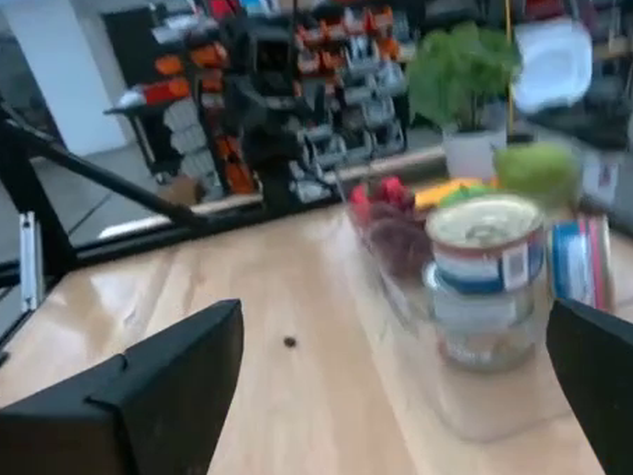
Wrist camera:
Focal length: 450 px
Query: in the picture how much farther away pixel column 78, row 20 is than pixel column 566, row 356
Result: 174.9 inches
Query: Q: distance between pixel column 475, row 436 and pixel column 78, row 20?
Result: 211.1 inches
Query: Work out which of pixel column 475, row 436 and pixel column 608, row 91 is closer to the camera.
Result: pixel column 475, row 436
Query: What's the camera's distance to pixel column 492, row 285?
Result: 12.1 inches
